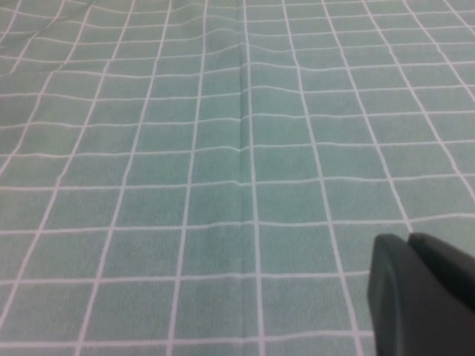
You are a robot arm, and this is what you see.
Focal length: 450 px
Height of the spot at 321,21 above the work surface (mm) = 0
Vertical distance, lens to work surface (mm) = 216
